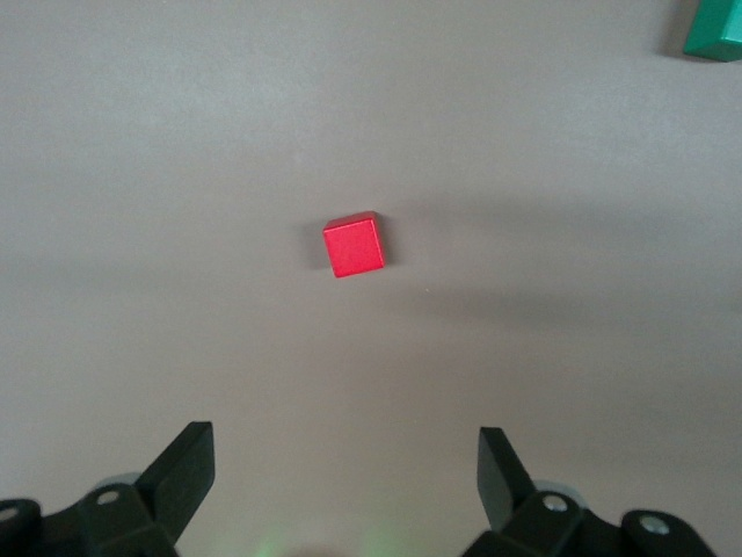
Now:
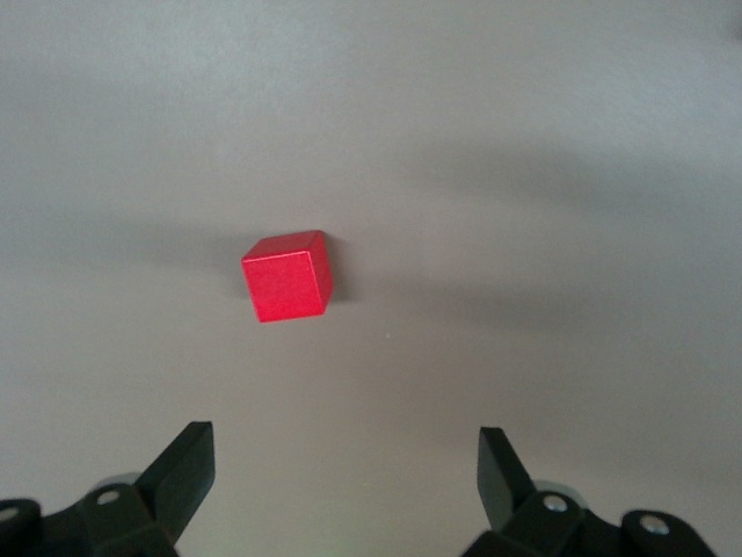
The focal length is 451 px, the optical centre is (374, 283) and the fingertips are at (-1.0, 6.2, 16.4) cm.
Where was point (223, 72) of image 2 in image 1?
[298, 101]
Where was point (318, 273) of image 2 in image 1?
[378, 238]
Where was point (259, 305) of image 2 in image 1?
[335, 263]
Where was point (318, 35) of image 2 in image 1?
[368, 72]
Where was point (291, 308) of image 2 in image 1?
[360, 264]
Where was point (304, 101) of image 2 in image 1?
[359, 119]
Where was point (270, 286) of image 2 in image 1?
[344, 248]
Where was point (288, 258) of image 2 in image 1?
[357, 226]
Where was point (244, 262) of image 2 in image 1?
[324, 232]
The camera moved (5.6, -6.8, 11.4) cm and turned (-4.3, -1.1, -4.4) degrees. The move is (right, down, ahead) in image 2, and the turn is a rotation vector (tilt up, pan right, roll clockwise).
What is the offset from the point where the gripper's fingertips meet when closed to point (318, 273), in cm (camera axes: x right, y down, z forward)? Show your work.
Same point in image 1: (378, 238)
Lens distortion: small
Without the rotation = (378, 238) rotated by (4.3, 1.1, 4.4) degrees = (392, 204)
Disparity in x = 392 - 318 = 74 px
Pixels from centre = 392 - 374 = 18 px
Depth = (focal length * move right - pixels from centre * move ahead) / disparity = (451 * 5.6 - 18 * 11.4) / 74 = (2525.6 - 205.2) / 74 = 2320.4 / 74 = 31.4 cm
Right of the camera = (x - centre x) * depth / focal length = (318 - 374) * 31.4 / 451 = -3.9 cm
Down from the camera = (y - centre y) * depth / focal length = (273 - 283) * 31.4 / 451 = -0.7 cm
Offset = (right, down, depth) - fingertips = (-3.9, -0.7, 31.4) - (-1.0, 6.2, 16.4) = (-2.9, -6.9, 15.0) cm
If I closed now, would that point be between the fingertips? no
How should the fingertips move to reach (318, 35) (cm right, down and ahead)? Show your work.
Same point in image 1: (368, 72)
Lens distortion: small
Without the rotation = (368, 72) rotated by (4.3, 1.1, 4.4) degrees = (395, 30)
Disparity in x = 395 - 318 = 77 px
Pixels from centre = 395 - 374 = 21 px
Depth = (focal length * move right - pixels from centre * move ahead) / disparity = (451 * 5.6 - 21 * 11.4) / 77 = (2525.6 - 239.4) / 77 = 2286.2 / 77 = 29.7 cm
Right of the camera ≈ -3.7 cm
Down from the camera ≈ -16.5 cm
Offset = (right, down, depth) - fingertips = (-3.7, -16.5, 29.7) - (-1.0, 6.2, 16.4) = (-2.7, -22.7, 13.3) cm
If I closed now, would that point be between the fingertips? no
